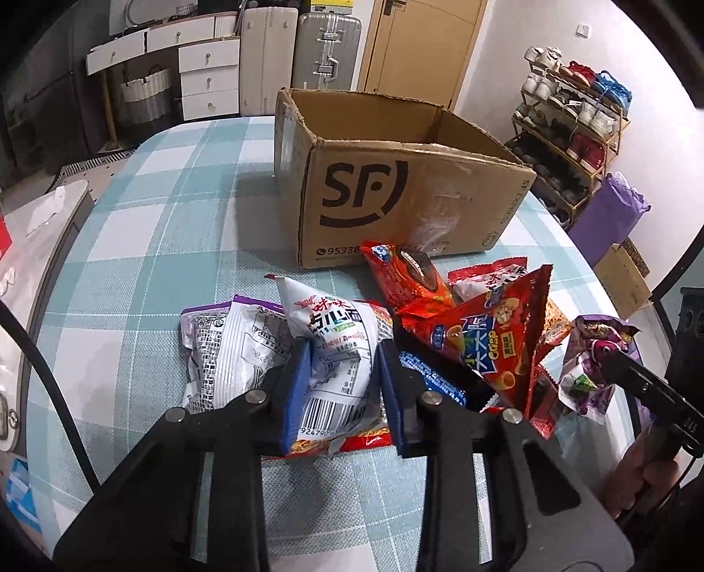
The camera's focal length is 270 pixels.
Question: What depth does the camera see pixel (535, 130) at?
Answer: 115.2cm

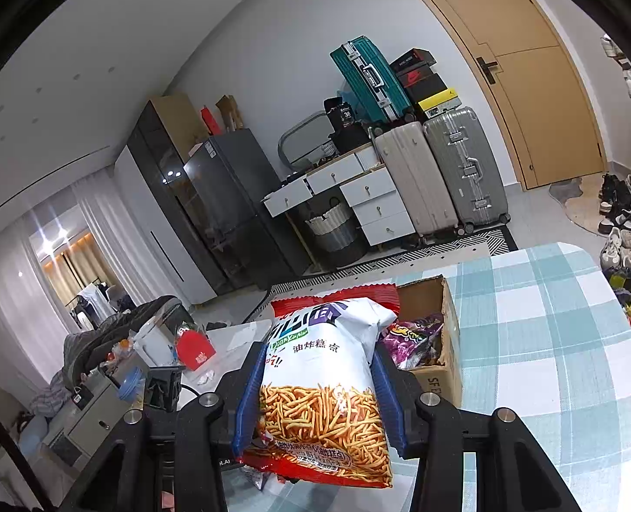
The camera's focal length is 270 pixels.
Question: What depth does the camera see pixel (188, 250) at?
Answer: 294.2cm

